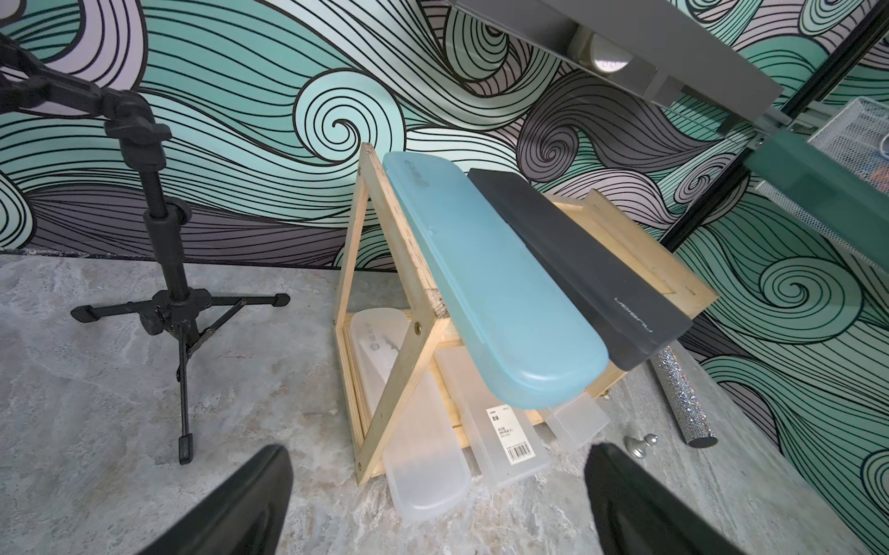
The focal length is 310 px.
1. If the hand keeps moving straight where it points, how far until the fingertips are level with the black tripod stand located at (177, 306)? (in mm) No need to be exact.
170 mm
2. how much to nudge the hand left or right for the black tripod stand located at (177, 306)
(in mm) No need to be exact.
left 226 mm
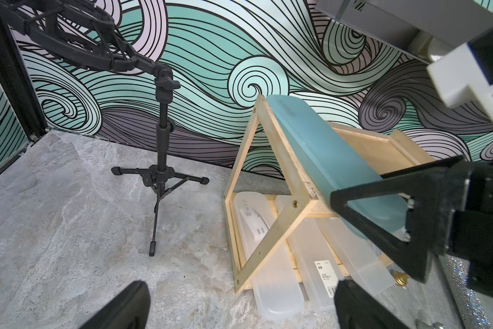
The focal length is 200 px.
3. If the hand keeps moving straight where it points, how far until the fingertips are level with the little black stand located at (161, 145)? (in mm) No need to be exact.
224 mm
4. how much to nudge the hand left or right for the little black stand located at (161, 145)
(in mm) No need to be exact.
left 122 mm
